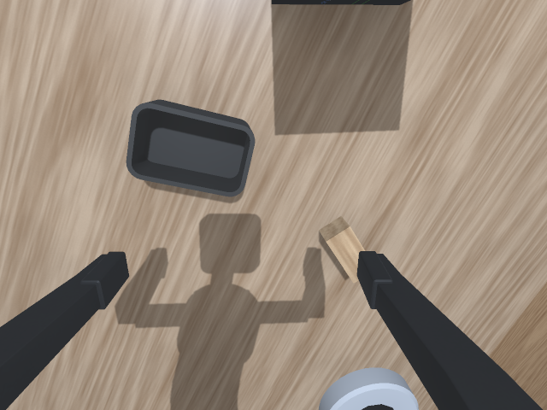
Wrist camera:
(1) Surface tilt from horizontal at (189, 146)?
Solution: 0°
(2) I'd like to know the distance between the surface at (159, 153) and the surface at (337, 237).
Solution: 13 cm
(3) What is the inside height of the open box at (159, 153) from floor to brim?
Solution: 3 cm
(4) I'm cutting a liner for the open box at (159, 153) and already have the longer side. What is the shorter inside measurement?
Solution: 4 cm
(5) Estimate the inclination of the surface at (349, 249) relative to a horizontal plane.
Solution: 0°
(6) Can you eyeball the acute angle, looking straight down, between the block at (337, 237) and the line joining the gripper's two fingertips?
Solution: 57°
